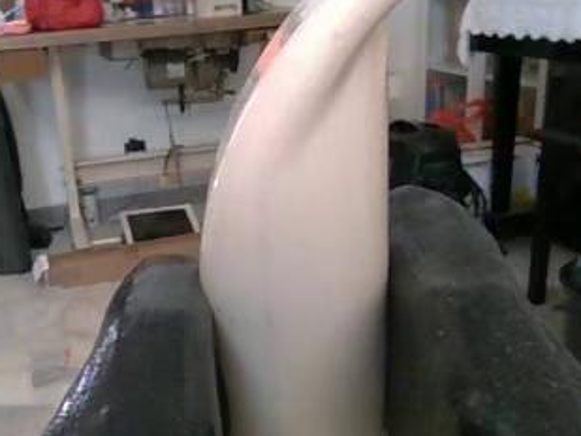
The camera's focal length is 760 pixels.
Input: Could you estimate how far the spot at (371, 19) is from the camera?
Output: 2.7 inches
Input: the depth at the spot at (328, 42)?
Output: 2.7 inches
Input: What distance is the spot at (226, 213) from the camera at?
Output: 3.1 inches
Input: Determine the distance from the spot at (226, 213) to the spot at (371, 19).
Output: 0.9 inches
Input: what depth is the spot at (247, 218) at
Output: 3.0 inches
